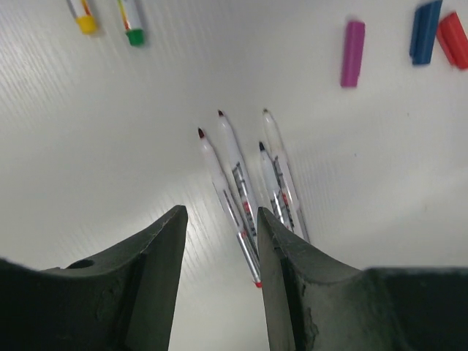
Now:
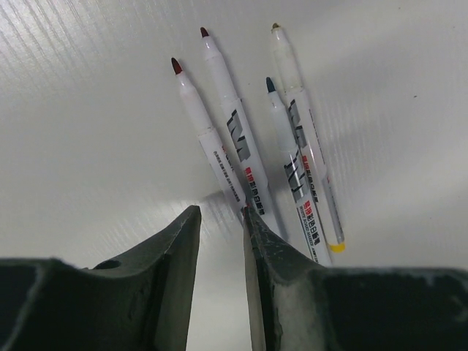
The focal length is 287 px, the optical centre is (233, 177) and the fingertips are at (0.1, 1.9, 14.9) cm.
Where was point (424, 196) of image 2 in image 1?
[366, 222]
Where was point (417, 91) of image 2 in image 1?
[357, 151]
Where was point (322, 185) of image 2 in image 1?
[297, 214]
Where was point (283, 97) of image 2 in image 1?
[270, 154]
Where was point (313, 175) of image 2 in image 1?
[290, 208]
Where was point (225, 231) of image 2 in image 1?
[226, 248]
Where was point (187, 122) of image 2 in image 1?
[205, 169]
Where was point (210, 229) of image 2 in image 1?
[213, 244]
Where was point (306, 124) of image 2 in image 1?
[285, 172]
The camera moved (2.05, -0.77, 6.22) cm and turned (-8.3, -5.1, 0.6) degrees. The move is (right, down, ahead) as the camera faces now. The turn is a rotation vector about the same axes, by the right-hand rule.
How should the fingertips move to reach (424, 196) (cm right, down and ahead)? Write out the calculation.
In image 1: (366, 222)
Lens distortion: small
Corrected for the turn = (366, 222) rotated by (8.3, 5.1, -0.6) degrees = (397, 180)
Shift in x = 397 - 424 = -27 px
Pixels from centre = 397 - 233 = 164 px
Depth = (focal length * move right - pixels from centre * move ahead) / shift = (287 * 2.05 - 164 * 6.22) / (-27) = (588.35 - 1020.08) / (-27) = -431.73 / (-27) = 16.0 cm
Right of the camera ~ 10.8 cm
Down from the camera ~ 1.1 cm
Offset = (right, down, depth) - fingertips = (10.8, 1.1, 16.0) - (0.1, 1.9, 14.9) = (10.7, -0.8, 1.1) cm
Would the fingertips close on that exact spot? no
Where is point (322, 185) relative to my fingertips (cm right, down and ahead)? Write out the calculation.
In image 1: (297, 214)
Lens distortion: small
Corrected for the turn = (297, 214) rotated by (8.3, 5.1, -0.6) degrees = (324, 172)
Shift in y = 172 - 185 = -13 px
Pixels from centre = 172 - 177 = -5 px
Depth = (focal length * move down - pixels from centre * move ahead) / shift = (287 * (-0.77) - (-5) * 6.22) / (-13) = (-220.99 - (-31.1)) / (-13) = -189.89 / (-13) = 14.6 cm
Right of the camera = (x - centre x) * depth / focal length = (322 - 233) * 14.6 / 287 = 4.5 cm
Down from the camera = (y - centre y) * depth / focal length = (185 - 177) * 14.6 / 287 = 0.4 cm
Offset = (right, down, depth) - fingertips = (4.5, 0.4, 14.6) - (0.1, 1.9, 14.9) = (4.4, -1.5, -0.3) cm
Would the fingertips close on that exact spot? maybe
